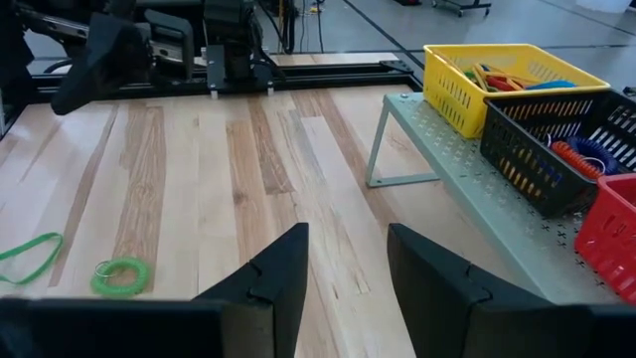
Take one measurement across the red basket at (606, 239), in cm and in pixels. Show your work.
Real size ≈ 7.0 cm
Edge pixels: (605, 176), (605, 280)
Size in pixels = 280 − 176 = 104 px
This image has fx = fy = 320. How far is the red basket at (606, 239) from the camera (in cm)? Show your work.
Depth = focal length × real size / size in pixels = 320 × 7.0 / 104 = 21.5 cm
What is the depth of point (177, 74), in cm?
29.0
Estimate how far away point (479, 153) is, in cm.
30.7
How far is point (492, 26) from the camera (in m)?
4.082
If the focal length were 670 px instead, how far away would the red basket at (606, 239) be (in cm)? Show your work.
Depth = focal length × real size / size in pixels = 670 × 7.0 / 104 = 45.1 cm
